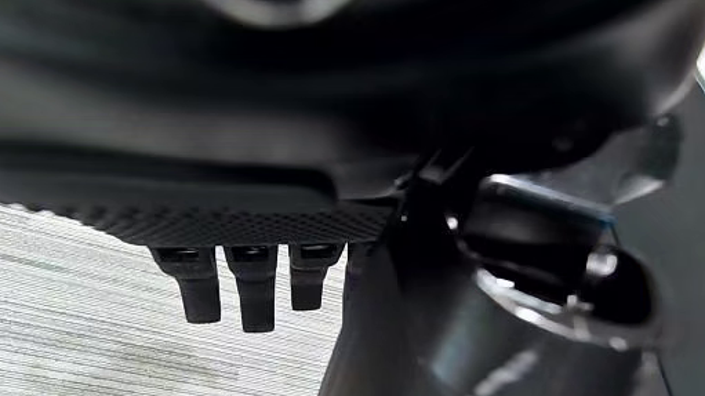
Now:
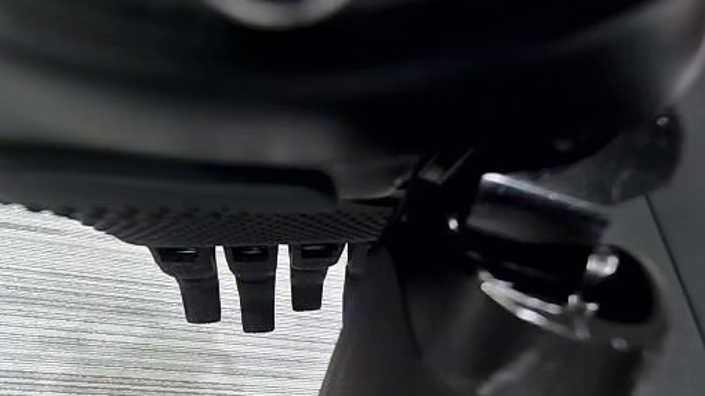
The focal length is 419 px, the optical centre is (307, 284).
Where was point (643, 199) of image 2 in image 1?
hidden
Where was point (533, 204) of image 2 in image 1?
on the gripper
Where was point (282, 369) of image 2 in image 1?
out of view
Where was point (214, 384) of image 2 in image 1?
out of view
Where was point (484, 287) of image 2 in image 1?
moved
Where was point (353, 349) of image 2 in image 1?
on the gripper
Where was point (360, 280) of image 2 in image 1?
on the gripper
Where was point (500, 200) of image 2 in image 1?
on the gripper
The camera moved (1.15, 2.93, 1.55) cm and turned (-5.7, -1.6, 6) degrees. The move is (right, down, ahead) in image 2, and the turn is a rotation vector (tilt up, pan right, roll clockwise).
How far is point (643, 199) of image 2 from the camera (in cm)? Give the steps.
Same point in image 1: hidden, so can't triangulate
Depth by eye ≈ 86.7 cm
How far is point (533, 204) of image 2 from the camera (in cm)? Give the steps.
Same point in image 1: it moves with the camera, so can't triangulate
Depth by eye ≈ 6.9 cm
